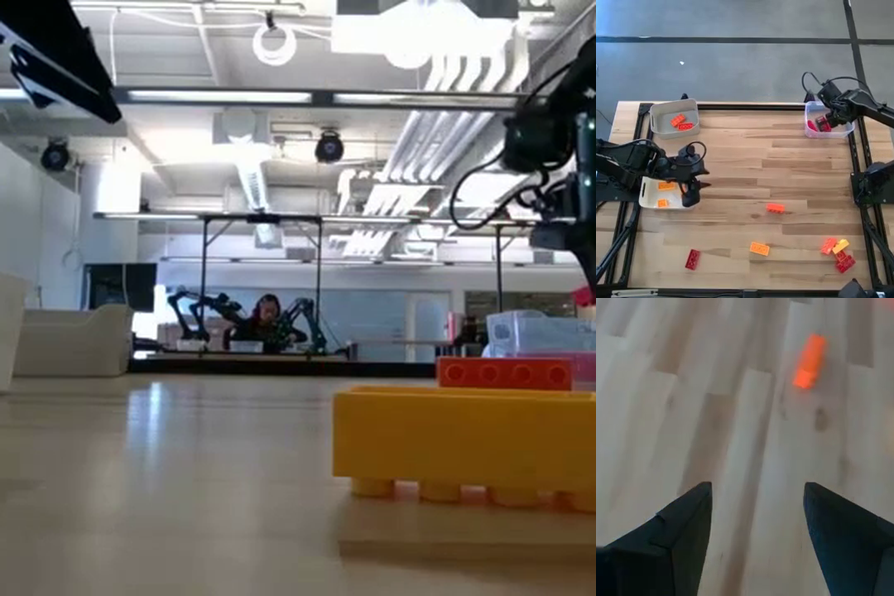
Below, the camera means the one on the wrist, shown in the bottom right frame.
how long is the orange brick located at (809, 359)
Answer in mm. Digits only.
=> 72
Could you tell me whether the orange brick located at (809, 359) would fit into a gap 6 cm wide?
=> yes
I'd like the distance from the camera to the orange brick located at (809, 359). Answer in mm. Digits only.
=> 337
